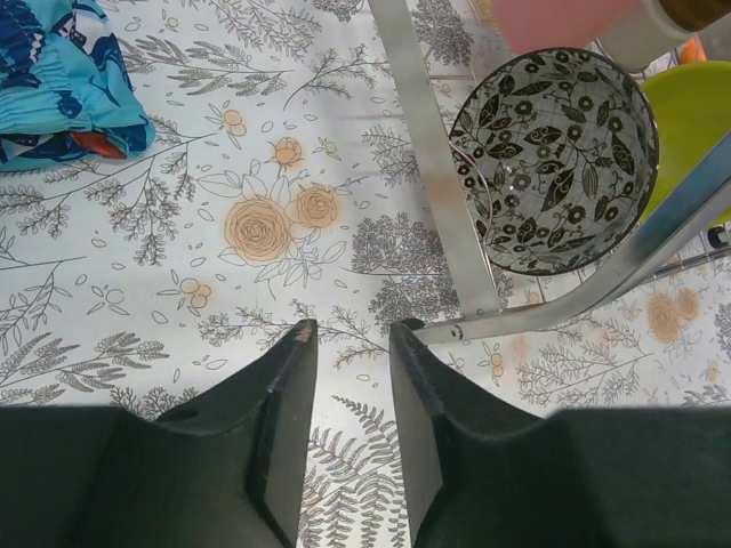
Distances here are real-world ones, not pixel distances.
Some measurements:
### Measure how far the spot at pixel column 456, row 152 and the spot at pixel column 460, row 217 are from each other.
6 centimeters

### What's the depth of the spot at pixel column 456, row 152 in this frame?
27 centimeters

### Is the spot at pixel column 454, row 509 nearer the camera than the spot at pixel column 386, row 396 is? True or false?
True

